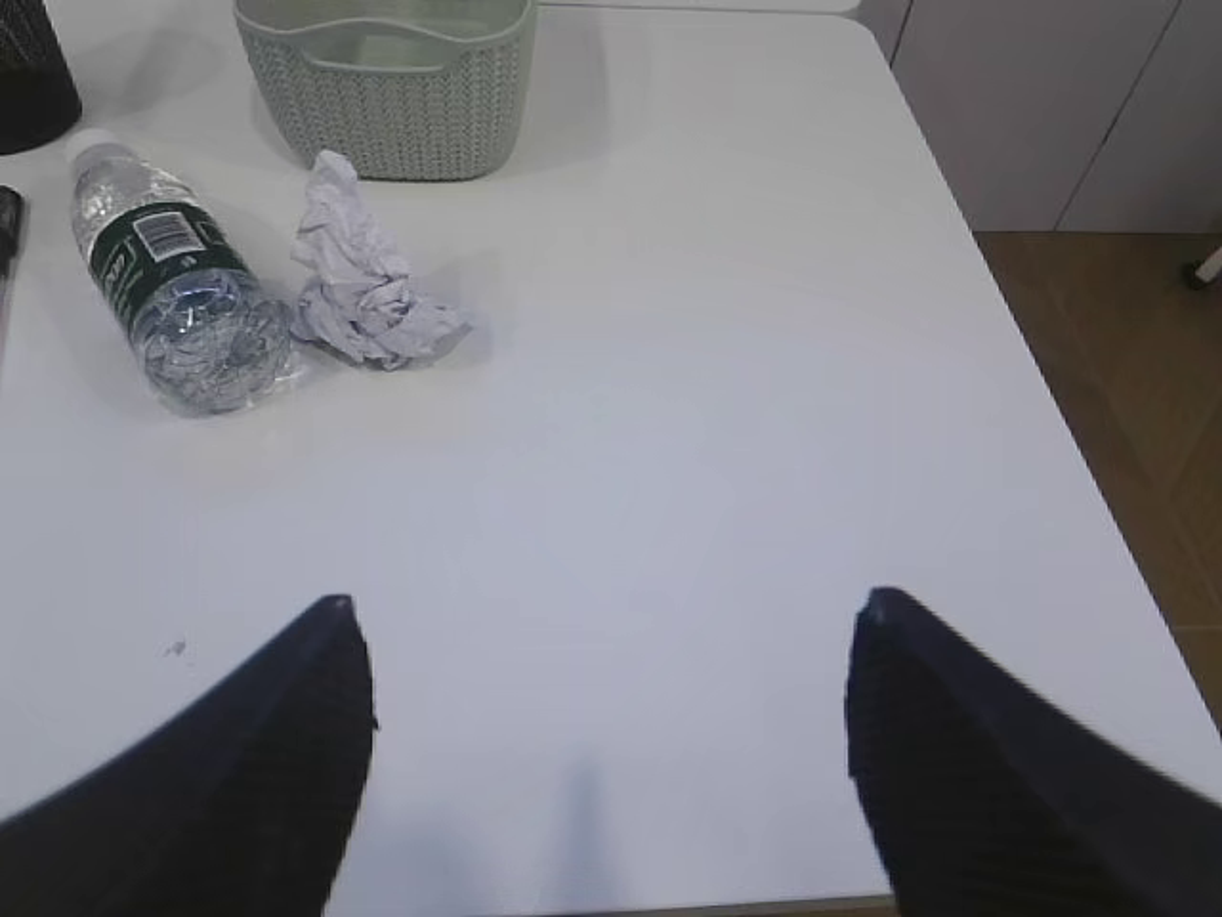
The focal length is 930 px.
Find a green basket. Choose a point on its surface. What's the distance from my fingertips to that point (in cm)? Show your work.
Where the fingertips would meet: pixel (605, 619), depth ≈ 12.1 cm
Green basket: pixel (386, 81), depth ≈ 46.8 cm
Forward = object depth - fingertip depth = 46.8 - 12.1 = 34.7 cm
Right of the fingertips ≈ -11.2 cm
Down from the fingertips ≈ -19.5 cm
Straight-line distance = √(forward² + right² + down²) = √(34.7² + (-11.2)² + (-19.5)²) = 41.3 cm
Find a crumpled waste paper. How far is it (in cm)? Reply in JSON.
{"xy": [365, 274], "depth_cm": 40.1}
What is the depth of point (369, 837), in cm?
31.1
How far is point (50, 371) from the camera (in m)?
0.426
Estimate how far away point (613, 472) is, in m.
0.412
